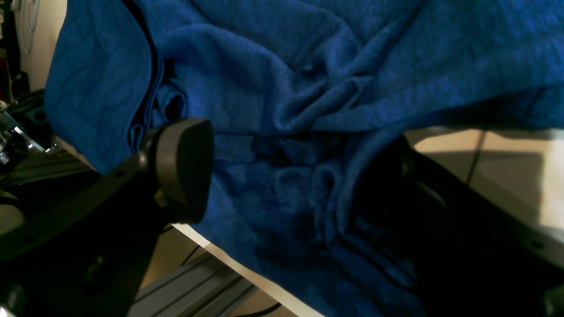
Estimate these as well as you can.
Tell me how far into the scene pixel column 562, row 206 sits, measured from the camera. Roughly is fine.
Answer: Around 8 cm.
